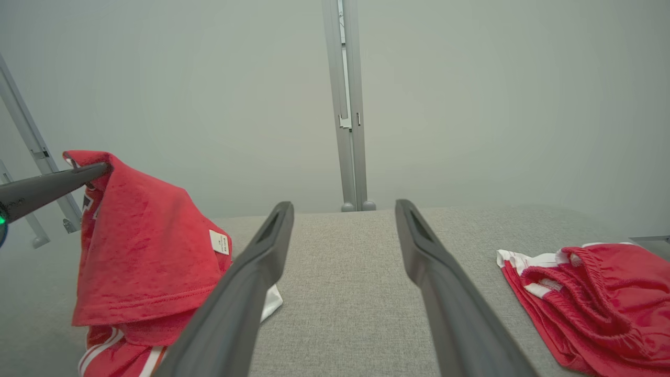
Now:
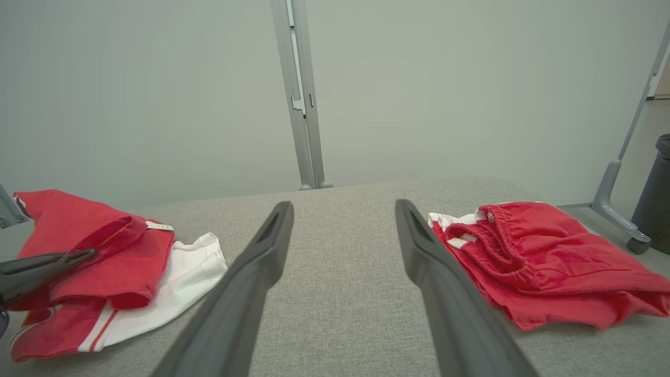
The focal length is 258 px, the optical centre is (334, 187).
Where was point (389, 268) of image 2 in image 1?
hidden
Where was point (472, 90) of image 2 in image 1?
[534, 109]
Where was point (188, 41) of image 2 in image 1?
[243, 62]
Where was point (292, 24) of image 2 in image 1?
[343, 41]
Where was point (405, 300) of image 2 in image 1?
hidden
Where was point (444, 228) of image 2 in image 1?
[519, 270]
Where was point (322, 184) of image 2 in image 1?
[365, 203]
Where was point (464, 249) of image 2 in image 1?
[547, 299]
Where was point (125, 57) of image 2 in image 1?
[185, 77]
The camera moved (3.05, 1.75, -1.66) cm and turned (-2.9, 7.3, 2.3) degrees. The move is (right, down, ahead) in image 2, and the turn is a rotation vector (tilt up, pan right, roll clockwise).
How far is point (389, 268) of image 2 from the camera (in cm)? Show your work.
Match in image 1: hidden, so can't triangulate
Estimated depth ≈ 28.7 cm
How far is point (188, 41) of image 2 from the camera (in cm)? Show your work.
Match in image 1: (243, 62)
Lens distortion: small
Corrected for the turn = (243, 62) rotated by (2.9, -7.3, -2.3) degrees = (195, 42)
Parallax in x = 195 - 188 = 7 px, too small to triangulate
Estimated depth ≈ 62.5 cm
